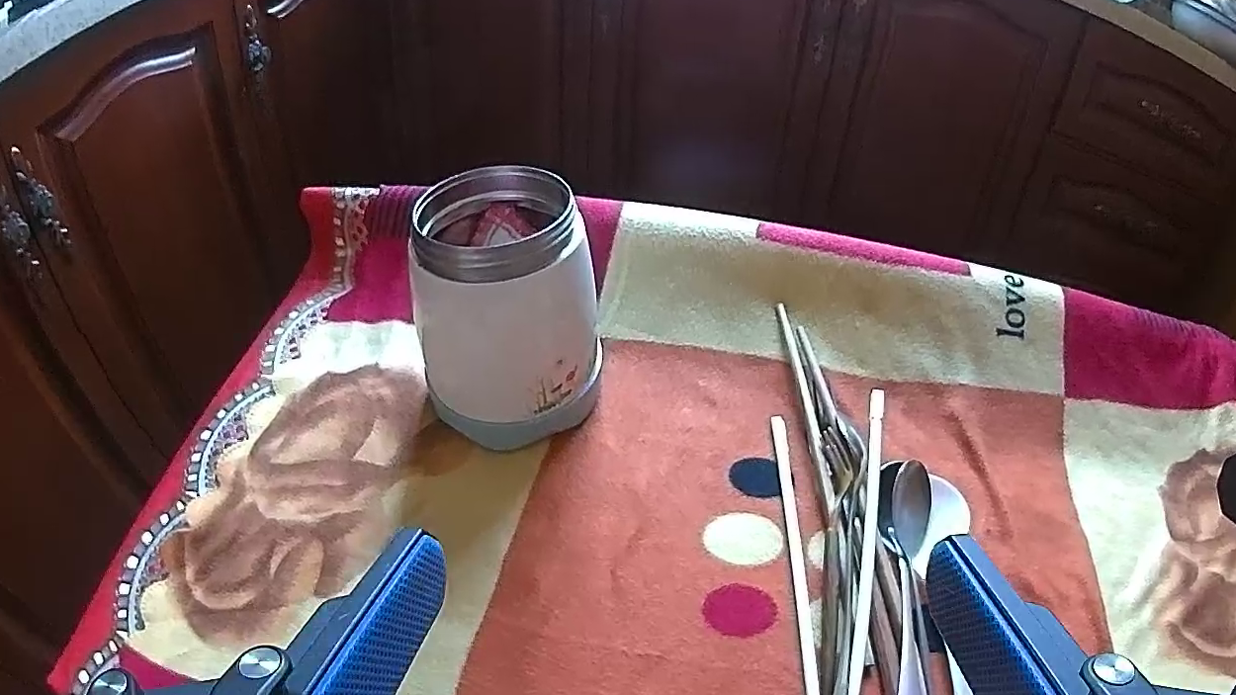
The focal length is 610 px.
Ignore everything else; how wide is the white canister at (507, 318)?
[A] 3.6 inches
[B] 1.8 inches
A
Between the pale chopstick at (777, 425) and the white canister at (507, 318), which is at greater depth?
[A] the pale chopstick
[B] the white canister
A
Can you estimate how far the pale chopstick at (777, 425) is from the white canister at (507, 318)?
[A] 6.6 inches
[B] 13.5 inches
A
